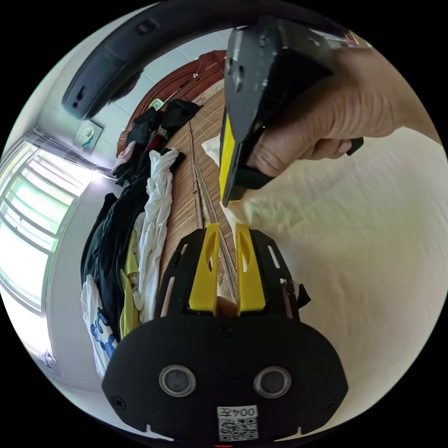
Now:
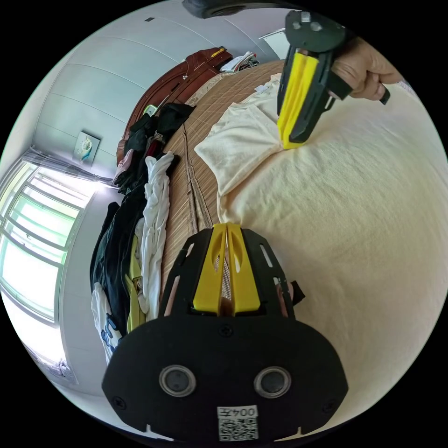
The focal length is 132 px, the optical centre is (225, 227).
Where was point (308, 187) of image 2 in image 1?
[317, 199]
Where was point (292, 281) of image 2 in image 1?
[299, 284]
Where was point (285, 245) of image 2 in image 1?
[294, 250]
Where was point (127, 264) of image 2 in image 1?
[123, 258]
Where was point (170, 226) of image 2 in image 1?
[172, 223]
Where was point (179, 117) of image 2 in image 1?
[185, 115]
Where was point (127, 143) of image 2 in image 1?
[129, 134]
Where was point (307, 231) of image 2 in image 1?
[314, 239]
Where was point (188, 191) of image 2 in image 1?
[194, 190]
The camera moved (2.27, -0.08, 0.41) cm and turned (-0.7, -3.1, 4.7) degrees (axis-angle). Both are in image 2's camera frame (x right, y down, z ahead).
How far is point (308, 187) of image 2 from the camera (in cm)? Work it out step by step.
In image 1: (317, 199)
Lens distortion: too large to triangulate
Estimated depth ≈ 12.0 cm
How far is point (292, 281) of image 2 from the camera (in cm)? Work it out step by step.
In image 1: (299, 284)
Lens distortion: too large to triangulate
Estimated depth ≈ 10.3 cm
